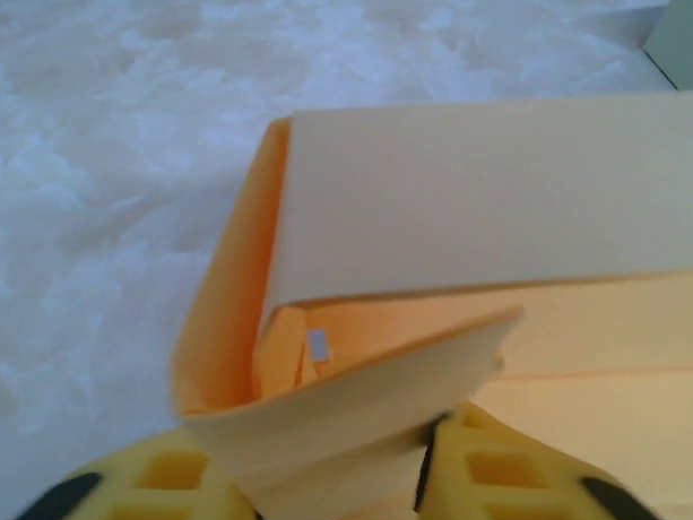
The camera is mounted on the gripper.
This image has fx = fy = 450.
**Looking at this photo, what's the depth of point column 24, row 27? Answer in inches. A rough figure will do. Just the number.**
10

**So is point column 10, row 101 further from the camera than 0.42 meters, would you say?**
No

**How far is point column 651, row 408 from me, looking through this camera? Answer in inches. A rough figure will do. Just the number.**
5

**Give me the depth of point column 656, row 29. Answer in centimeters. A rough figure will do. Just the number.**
23

